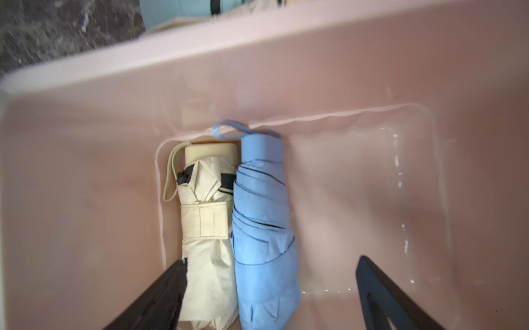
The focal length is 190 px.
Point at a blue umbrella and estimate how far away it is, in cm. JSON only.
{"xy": [263, 241], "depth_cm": 15.2}
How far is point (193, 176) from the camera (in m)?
0.170
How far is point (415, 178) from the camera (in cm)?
19.5
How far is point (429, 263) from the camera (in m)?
0.192
